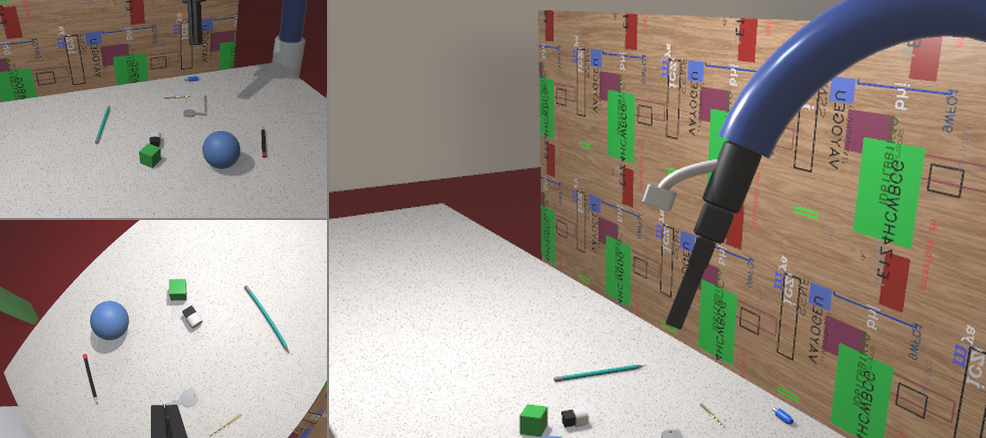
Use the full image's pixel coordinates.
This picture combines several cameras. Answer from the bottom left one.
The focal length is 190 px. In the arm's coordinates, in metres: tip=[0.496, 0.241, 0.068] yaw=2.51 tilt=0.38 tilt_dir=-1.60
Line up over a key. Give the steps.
Key: at (186, 398)
Where the gripper would land: (179, 395)
Gap right in the image: about 0.012 m
Gap up in the image: about -0.004 m
Image right, in the arm's axes = (cos(yaw), sin(yaw)) = (cos(2.51), sin(2.51)) = (-0.807, 0.590)
Image up, in the arm's axes = (-sin(yaw), cos(yaw)) = (-0.590, -0.807)
Move = gap right * image right + gap up * image up = 0.012 * (-0.807, 0.590) + (-0.004) * (-0.590, -0.807) = (-0.007, 0.010) m
Target = tip + move = (0.496, 0.241) + (-0.007, 0.010) = (0.489, 0.251) m
Distance to move = sqrt((-0.007)^2 + 0.010^2) = 0.012 m
Lined up before the move (within 0.02 m)? 0.012 < 0.02, so yes
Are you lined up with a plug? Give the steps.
Plug: at (192, 316)
Where the gripper would land: (179, 395)
Gap right in the image: about 0.026 m
Gap up in the image: about 0.124 m
Image right, in the arm's axes = (cos(yaw), sin(yaw)) = (cos(2.51), sin(2.51)) = (-0.807, 0.590)
Image up, in the arm's axes = (-sin(yaw), cos(yaw)) = (-0.590, -0.807)
Move = gap right * image right + gap up * image up = 0.026 * (-0.807, 0.590) + 0.124 * (-0.590, -0.807) = (-0.094, -0.085) m
Target = tip + move = (0.496, 0.241) + (-0.094, -0.085) = (0.402, 0.156) m
Distance to move = sqrt((-0.094)^2 + (-0.085)^2) = 0.127 m
Lined up (within 0.02 m)? 0.127 >= 0.02, so no
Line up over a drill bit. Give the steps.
Drill bit: at (226, 424)
Where the gripper would land: (179, 395)
Gap right in the image: about 0.077 m
Gap up in the image: about -0.051 m
Image right, in the arm's axes = (cos(yaw), sin(yaw)) = (cos(2.51), sin(2.51)) = (-0.807, 0.590)
Image up, in the arm's axes = (-sin(yaw), cos(yaw)) = (-0.590, -0.807)
Move = gap right * image right + gap up * image up = 0.077 * (-0.807, 0.590) + (-0.051) * (-0.590, -0.807) = (-0.032, 0.087) m
Target = tip + move = (0.496, 0.241) + (-0.032, 0.087) = (0.464, 0.328) m
Distance to move = sqrt((-0.032)^2 + 0.087^2) = 0.093 m
Lined up before the move (within 0.02 m)? 0.093 >= 0.02, so no
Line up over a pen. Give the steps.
Pen: at (267, 317)
Where the gripper would land: (179, 395)
Gap right in the image: about 0.160 m
Gap up in the image: about 0.121 m
Image right, in the arm's axes = (cos(yaw), sin(yaw)) = (cos(2.51), sin(2.51)) = (-0.807, 0.590)
Image up, in the arm's axes = (-sin(yaw), cos(yaw)) = (-0.590, -0.807)
Move = gap right * image right + gap up * image up = 0.160 * (-0.807, 0.590) + 0.121 * (-0.590, -0.807) = (-0.201, -0.003) m
Target = tip + move = (0.496, 0.241) + (-0.201, -0.003) = (0.295, 0.238) m
Distance to move = sqrt((-0.201)^2 + (-0.003)^2) = 0.201 m
Lined up before the move (within 0.02 m)? 0.201 >= 0.02, so no
